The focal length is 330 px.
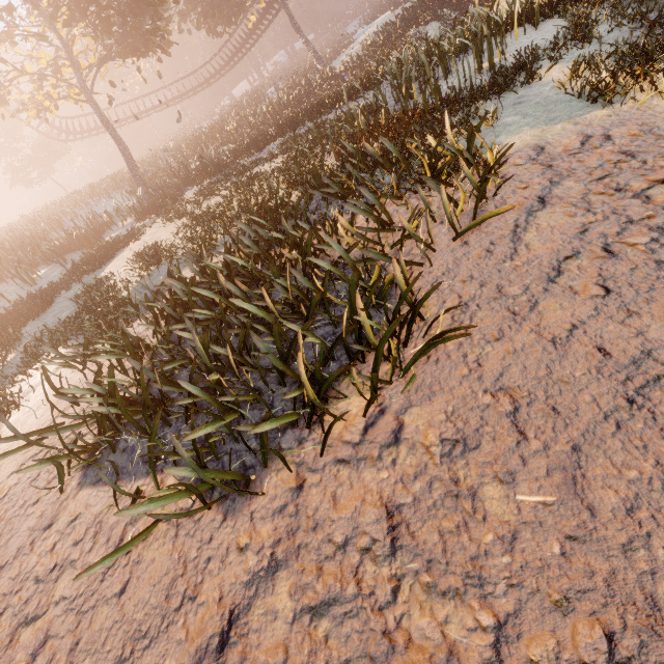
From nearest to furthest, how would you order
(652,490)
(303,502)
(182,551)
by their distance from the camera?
(652,490), (303,502), (182,551)

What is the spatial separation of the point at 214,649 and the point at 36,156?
2179 inches

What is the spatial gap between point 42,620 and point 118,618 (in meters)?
0.90

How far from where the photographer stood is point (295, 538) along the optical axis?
7.56 ft

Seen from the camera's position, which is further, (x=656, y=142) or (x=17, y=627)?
(x=656, y=142)

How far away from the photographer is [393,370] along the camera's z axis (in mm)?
2799

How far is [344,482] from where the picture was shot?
7.97 feet

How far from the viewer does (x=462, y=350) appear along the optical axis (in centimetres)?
280

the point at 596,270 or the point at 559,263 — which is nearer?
the point at 596,270

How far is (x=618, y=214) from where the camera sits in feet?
10.9

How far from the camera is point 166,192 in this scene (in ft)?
58.9

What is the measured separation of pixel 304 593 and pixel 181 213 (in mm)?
13931

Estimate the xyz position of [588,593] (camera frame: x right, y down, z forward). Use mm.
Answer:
(1171, 1195, 1515)

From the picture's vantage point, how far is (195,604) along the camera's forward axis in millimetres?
2293

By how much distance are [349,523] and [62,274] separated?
53.7ft

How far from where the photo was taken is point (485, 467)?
6.82ft

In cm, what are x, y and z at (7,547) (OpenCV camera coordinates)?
(-352, 233, 360)

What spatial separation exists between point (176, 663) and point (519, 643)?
6.64 ft

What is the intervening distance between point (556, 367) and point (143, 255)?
35.2ft

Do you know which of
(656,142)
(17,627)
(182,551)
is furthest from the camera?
(656,142)

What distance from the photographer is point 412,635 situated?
66.4 inches

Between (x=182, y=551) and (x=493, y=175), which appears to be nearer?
(x=182, y=551)

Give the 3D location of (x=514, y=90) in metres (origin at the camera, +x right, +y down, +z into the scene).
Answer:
(3.66, -4.84, 6.67)
